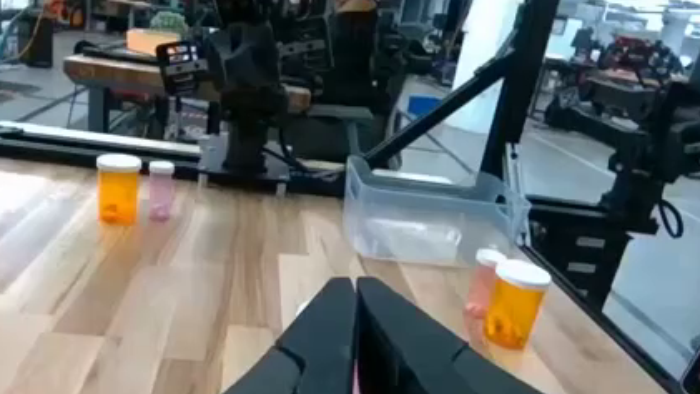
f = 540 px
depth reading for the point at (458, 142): 82.5cm
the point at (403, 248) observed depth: 61.8cm
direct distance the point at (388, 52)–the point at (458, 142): 19.9cm
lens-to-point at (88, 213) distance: 58.9cm
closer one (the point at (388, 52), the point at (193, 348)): the point at (193, 348)
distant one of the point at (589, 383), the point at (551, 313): the point at (551, 313)
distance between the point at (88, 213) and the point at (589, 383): 52.8cm
